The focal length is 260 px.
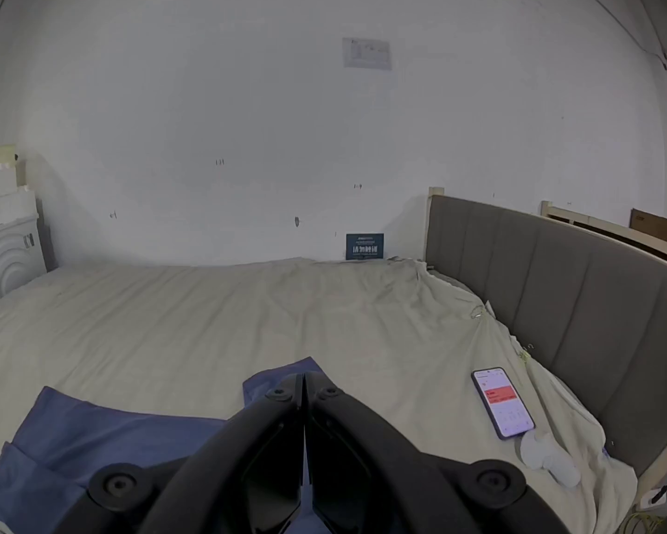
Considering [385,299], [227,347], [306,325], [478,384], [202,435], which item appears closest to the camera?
[202,435]

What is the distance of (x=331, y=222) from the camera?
3.815 feet

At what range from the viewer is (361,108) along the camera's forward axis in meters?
1.02

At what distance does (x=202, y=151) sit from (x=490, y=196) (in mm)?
1421

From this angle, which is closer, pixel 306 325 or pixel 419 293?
pixel 306 325

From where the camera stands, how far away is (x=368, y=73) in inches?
37.96

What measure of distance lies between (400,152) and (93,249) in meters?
1.69

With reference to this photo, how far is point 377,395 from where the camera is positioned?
0.43 m

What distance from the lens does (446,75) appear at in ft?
3.23

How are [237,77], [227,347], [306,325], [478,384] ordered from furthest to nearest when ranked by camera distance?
[237,77] > [306,325] > [227,347] > [478,384]

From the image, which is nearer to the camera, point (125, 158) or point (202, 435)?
point (202, 435)

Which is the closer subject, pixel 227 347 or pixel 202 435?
pixel 202 435

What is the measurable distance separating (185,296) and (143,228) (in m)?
0.60

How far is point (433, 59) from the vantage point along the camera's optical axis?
0.95m

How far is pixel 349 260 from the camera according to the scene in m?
1.14

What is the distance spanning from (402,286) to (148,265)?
1.20m

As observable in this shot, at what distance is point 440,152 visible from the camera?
3.631ft

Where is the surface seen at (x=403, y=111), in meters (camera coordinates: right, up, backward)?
(0.328, 0.695, -1.033)

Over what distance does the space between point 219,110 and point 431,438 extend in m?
1.30

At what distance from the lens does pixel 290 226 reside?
114.9 cm

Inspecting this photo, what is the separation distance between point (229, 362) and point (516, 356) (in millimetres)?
613

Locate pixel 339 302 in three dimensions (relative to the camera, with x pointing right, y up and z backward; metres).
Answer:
(0.018, -0.103, -0.767)

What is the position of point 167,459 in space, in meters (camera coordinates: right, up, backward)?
(-0.237, -0.289, -0.267)
